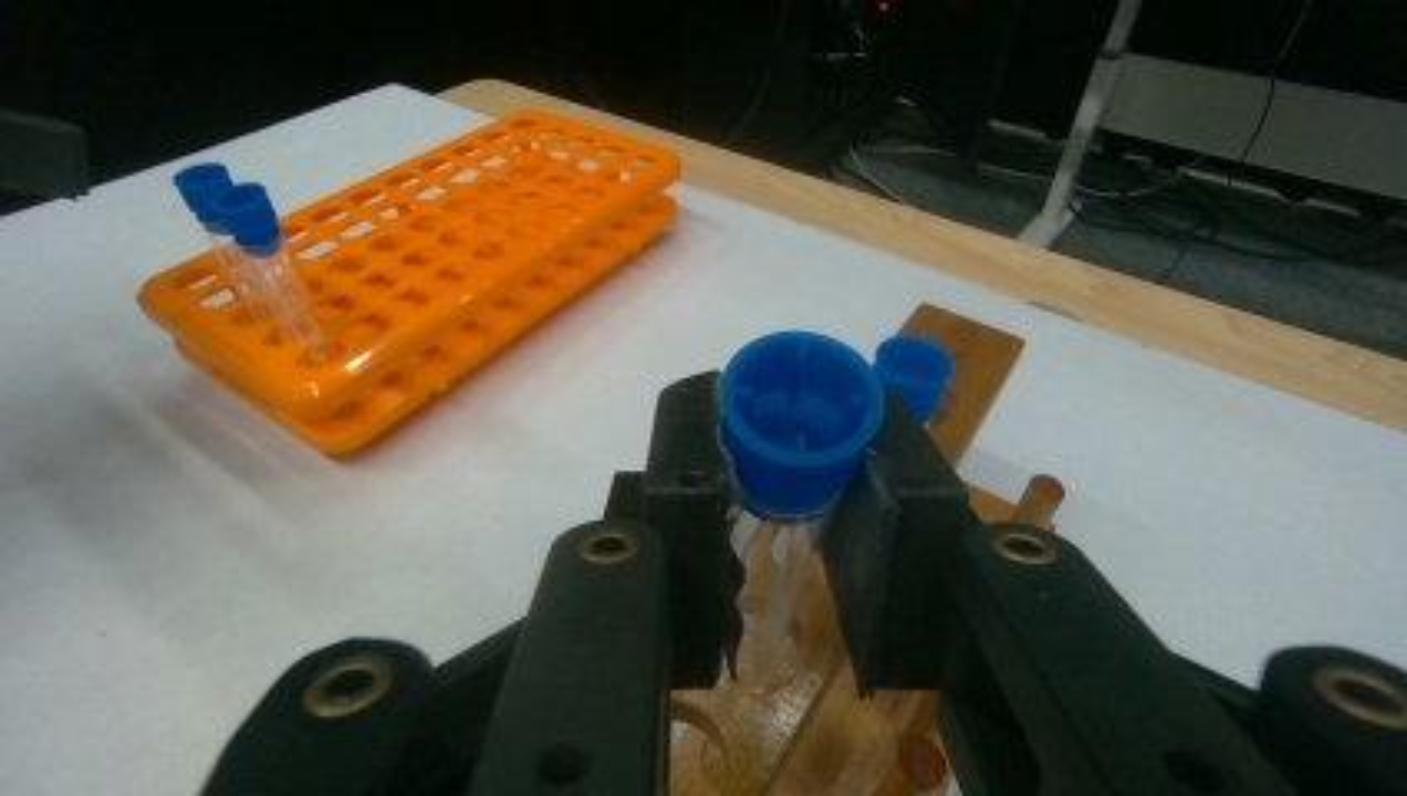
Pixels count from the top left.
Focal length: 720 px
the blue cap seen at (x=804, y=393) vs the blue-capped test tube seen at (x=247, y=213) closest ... the blue cap
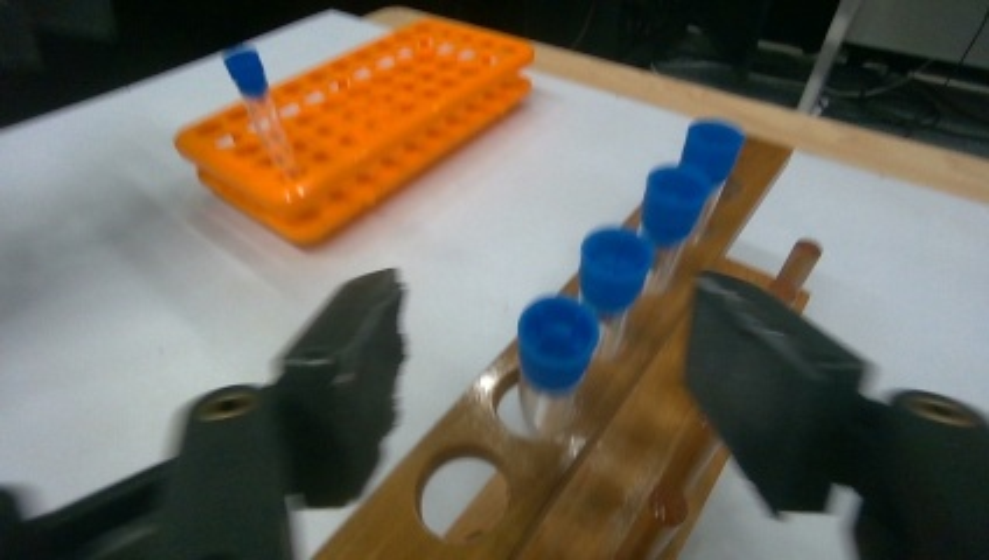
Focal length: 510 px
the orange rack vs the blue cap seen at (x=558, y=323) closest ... the blue cap
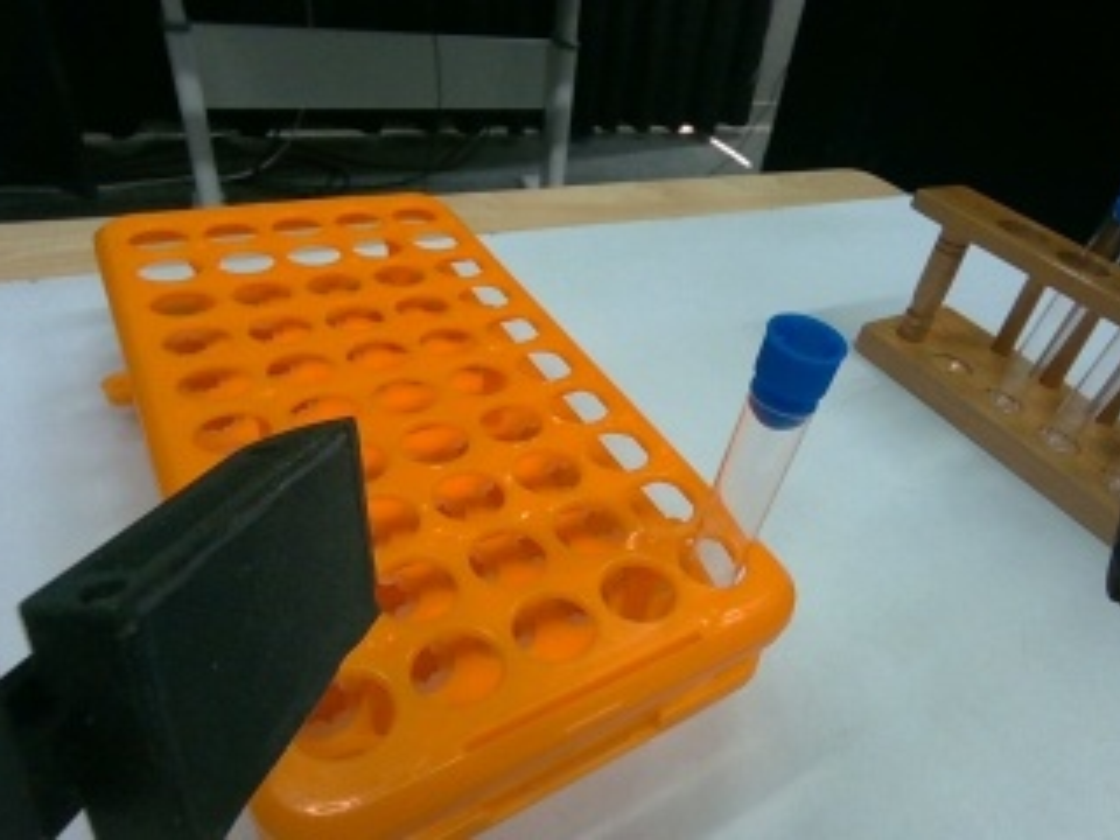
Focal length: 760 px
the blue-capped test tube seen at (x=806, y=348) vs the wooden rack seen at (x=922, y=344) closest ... the blue-capped test tube
